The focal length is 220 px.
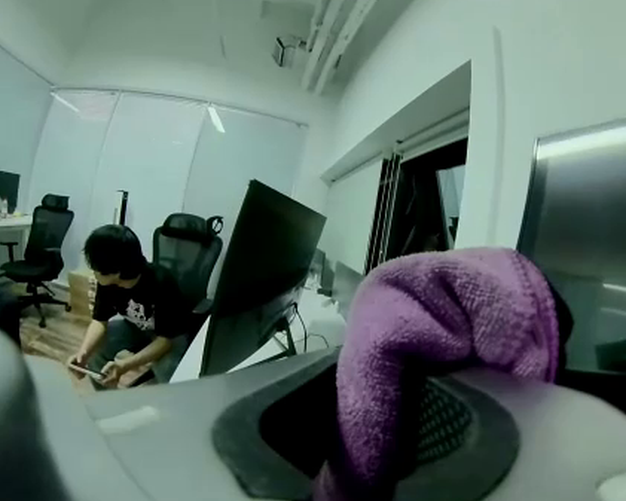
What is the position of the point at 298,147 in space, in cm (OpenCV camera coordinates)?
(-21.1, -121.2, 256.9)

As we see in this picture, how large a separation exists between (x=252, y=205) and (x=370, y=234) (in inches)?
45.95

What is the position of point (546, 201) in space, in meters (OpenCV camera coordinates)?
(0.087, -0.018, 0.056)

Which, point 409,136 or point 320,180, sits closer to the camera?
point 409,136

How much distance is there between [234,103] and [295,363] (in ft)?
9.854

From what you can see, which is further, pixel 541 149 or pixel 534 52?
pixel 534 52

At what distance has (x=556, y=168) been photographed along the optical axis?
0.168ft

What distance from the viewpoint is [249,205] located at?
0.349 metres

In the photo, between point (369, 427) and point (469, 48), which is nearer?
point (369, 427)

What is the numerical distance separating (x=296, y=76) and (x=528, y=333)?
325.0 cm

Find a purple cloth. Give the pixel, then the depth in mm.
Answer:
(457, 298), 66 mm

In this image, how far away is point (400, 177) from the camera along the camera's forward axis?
1.240 meters

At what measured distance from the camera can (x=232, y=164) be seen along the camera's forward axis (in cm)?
245.8

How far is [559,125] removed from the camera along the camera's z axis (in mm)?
241

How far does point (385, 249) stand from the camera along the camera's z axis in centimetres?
128.5

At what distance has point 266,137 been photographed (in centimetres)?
248.6

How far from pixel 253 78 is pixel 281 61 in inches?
15.55

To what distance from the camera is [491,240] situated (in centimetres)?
41.0
